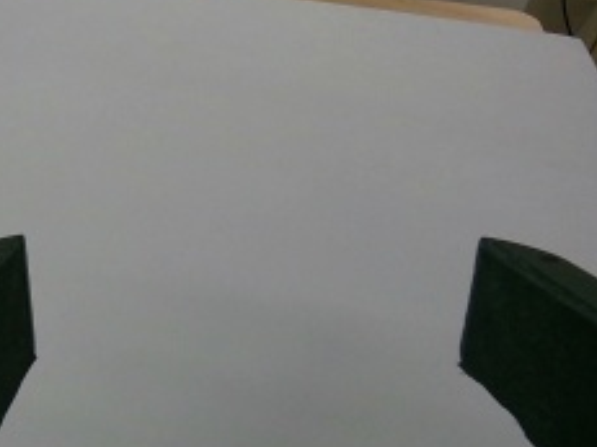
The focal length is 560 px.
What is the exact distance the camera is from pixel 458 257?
234 millimetres

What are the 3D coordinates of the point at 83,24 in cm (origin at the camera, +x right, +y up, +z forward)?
(-14.5, 13.5, 36.2)

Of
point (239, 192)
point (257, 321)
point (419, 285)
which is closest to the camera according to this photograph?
point (257, 321)

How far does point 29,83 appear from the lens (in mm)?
296

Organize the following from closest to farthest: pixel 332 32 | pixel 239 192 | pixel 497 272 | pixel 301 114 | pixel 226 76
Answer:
pixel 497 272, pixel 239 192, pixel 301 114, pixel 226 76, pixel 332 32

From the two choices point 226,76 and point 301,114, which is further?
point 226,76

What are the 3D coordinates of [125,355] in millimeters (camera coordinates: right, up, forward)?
(-56, -43, 175)

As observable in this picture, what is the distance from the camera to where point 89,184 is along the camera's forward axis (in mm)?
236

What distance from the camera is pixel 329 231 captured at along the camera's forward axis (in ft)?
0.774

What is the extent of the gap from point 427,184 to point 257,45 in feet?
0.523

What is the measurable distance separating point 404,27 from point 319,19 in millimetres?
59

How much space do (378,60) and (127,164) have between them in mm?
186

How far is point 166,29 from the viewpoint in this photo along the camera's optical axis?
368 mm

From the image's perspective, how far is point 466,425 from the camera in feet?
0.582

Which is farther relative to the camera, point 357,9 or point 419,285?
point 357,9

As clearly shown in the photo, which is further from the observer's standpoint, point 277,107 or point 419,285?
point 277,107

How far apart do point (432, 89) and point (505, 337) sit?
0.872 feet

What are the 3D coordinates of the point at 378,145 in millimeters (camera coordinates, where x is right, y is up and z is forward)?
(38, 38, 289)

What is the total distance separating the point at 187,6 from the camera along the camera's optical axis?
0.403 meters

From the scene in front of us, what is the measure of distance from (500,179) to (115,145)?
18.1cm

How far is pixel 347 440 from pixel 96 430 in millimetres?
73

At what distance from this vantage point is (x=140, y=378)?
17.0 cm

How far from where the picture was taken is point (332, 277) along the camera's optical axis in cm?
21.6
